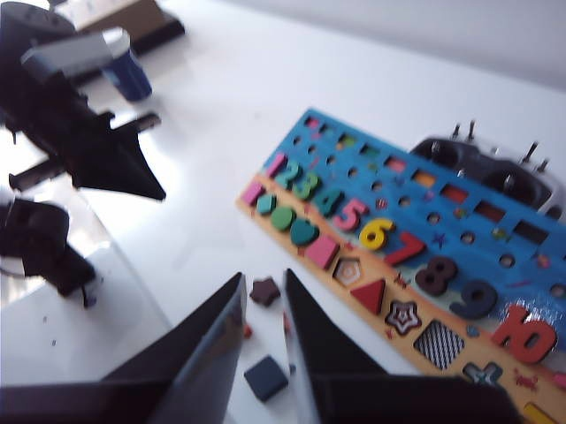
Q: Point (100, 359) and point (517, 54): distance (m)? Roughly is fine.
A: approx 0.61 m
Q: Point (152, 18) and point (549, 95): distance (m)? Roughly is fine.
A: approx 0.73 m
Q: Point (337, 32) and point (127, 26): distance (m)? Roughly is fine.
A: approx 0.42 m
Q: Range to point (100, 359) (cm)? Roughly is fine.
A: Maybe 42 cm.
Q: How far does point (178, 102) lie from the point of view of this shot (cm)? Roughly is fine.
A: Close to 70 cm.
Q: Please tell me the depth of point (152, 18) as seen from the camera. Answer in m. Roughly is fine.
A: Roughly 0.83 m from the viewpoint.
